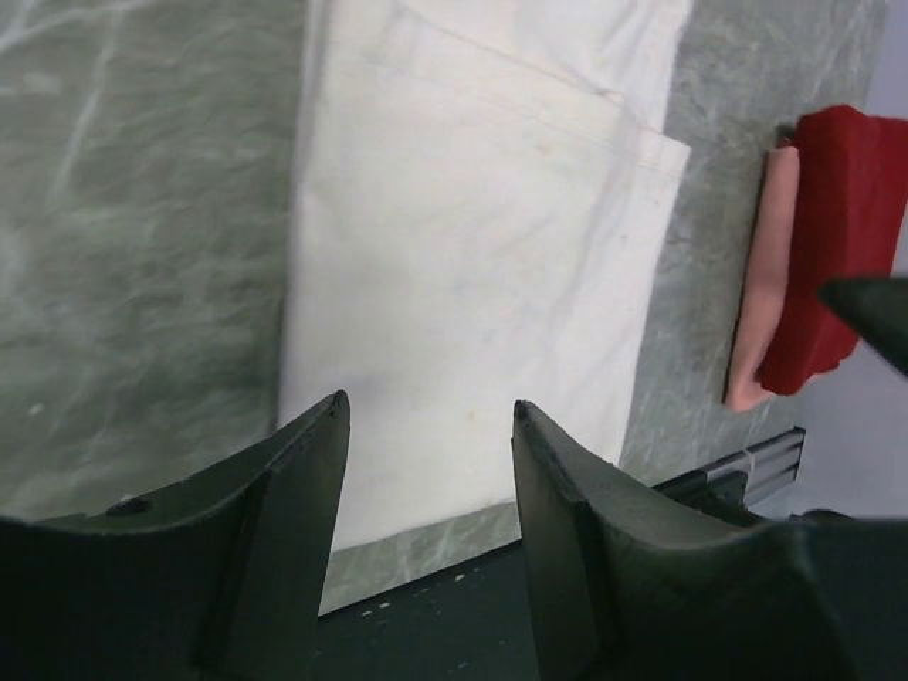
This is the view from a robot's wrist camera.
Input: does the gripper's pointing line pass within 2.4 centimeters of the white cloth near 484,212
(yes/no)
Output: No
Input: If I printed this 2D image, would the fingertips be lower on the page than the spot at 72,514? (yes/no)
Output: No
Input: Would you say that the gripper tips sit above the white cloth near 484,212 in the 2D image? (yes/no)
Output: No
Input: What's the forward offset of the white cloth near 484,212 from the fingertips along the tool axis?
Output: 129 millimeters
